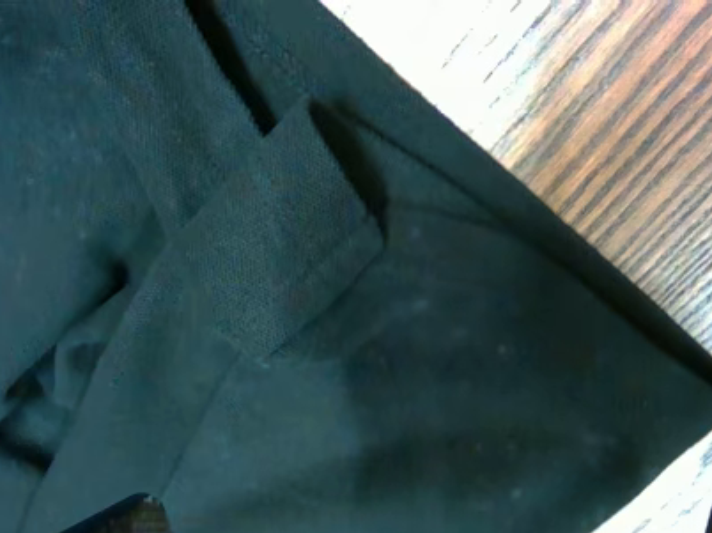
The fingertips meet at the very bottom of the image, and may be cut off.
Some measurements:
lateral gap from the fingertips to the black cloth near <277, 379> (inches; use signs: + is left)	1.9
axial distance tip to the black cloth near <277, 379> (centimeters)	7.5
